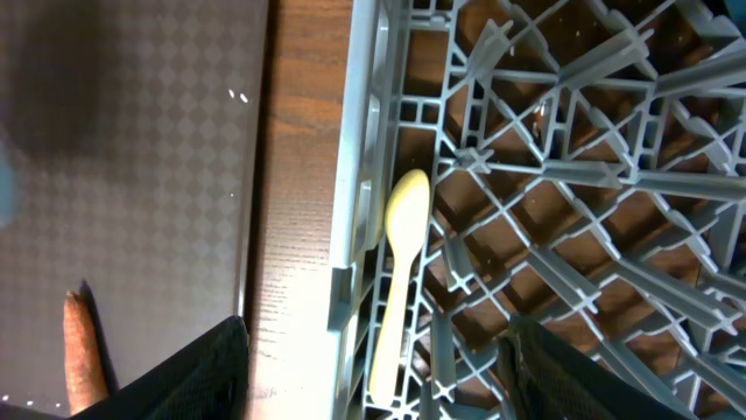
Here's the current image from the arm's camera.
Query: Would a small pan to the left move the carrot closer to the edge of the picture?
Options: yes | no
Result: no
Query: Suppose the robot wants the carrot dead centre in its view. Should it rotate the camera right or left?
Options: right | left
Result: left
